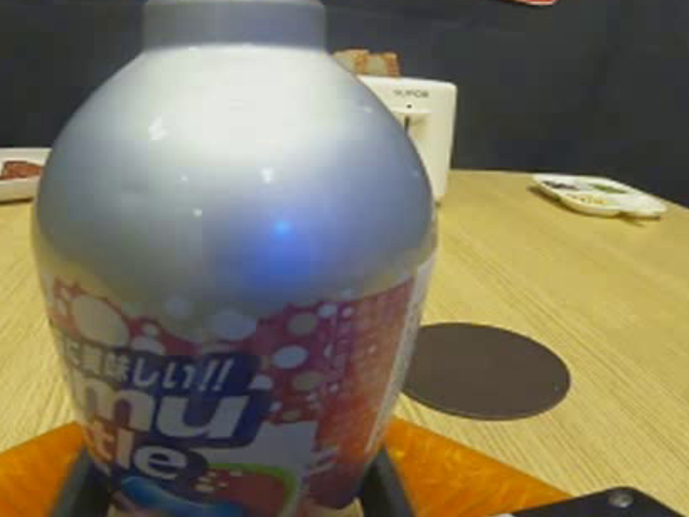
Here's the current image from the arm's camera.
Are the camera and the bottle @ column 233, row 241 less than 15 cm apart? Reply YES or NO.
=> YES
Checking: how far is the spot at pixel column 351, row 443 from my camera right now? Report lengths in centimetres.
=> 10.3 cm
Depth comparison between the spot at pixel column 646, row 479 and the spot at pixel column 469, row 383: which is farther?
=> the spot at pixel column 469, row 383
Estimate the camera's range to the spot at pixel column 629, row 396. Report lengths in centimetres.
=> 23.4 cm
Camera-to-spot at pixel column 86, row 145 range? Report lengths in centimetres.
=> 7.7 cm
